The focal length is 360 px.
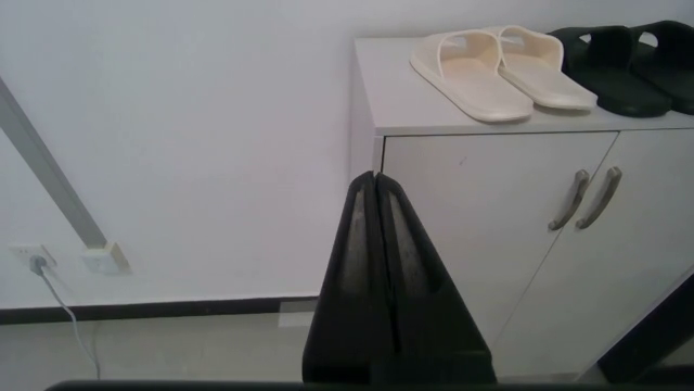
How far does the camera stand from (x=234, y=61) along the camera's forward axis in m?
0.596

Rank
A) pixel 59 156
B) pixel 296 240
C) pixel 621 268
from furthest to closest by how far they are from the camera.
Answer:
pixel 296 240
pixel 59 156
pixel 621 268

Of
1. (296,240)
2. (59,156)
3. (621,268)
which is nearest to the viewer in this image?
(621,268)

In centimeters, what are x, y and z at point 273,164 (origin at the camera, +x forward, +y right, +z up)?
(72.9, -14.4, 7.2)

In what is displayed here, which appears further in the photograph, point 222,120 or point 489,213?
point 222,120

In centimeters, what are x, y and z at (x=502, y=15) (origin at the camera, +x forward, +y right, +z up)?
(59.4, 27.1, 31.2)

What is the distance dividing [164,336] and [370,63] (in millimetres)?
944

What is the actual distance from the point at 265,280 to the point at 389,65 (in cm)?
69.5

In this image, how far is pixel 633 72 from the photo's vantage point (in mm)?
441

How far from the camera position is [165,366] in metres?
0.948

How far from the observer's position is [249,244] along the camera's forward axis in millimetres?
878

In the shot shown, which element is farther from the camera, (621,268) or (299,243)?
(299,243)

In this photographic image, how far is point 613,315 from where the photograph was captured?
2.192ft

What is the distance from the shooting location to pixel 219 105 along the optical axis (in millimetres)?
641

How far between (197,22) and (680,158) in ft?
2.271

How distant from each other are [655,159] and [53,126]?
3.078 ft

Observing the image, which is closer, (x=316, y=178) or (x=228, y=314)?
(x=316, y=178)

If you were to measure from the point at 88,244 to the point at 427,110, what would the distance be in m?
0.830

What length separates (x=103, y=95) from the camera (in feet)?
2.006

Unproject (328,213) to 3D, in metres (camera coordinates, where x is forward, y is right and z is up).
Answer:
(0.823, -0.037, -0.032)

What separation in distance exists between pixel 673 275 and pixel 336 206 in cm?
62.3

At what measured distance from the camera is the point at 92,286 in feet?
3.066

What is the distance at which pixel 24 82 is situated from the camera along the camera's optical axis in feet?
1.933
